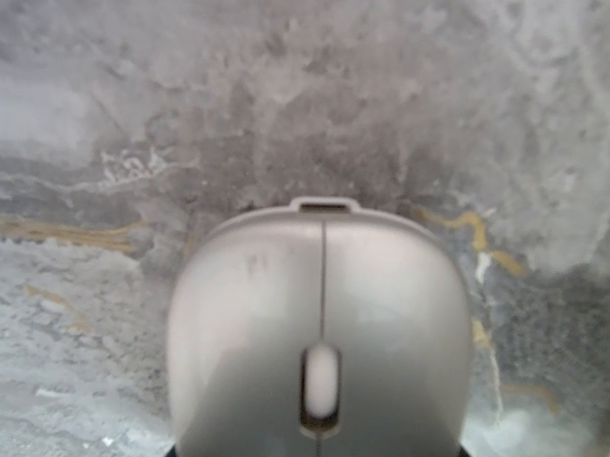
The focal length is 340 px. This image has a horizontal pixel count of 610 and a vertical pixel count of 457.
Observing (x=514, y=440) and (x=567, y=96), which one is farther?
(x=514, y=440)

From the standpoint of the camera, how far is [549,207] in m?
0.064

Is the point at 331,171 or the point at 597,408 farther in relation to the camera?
the point at 597,408

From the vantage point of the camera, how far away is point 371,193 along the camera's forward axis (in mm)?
64

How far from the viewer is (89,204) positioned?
6.7 centimetres

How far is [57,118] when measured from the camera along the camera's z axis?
61mm

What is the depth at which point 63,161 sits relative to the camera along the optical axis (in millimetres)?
64

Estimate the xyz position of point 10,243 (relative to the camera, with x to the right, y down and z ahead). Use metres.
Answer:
(-0.060, 0.003, 0.071)

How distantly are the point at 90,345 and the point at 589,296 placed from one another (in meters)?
0.114

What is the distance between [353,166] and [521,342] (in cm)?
5.7

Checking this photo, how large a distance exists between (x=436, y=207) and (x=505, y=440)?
7.2cm

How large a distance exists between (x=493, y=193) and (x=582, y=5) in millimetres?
29

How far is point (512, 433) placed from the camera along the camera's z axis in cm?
9.0

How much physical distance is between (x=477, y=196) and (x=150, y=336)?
77 mm

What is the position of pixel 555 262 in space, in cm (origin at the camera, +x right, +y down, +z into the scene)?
(5.2, 0.7, 6.9)

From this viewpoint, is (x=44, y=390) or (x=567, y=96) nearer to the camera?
(x=567, y=96)

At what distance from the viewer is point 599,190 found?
62 mm

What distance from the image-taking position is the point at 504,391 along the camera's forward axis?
8.4 cm

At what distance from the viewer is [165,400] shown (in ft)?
0.291

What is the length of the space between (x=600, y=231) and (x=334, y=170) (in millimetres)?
54

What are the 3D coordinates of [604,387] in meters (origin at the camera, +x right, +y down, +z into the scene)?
(0.075, 0.038, 0.082)
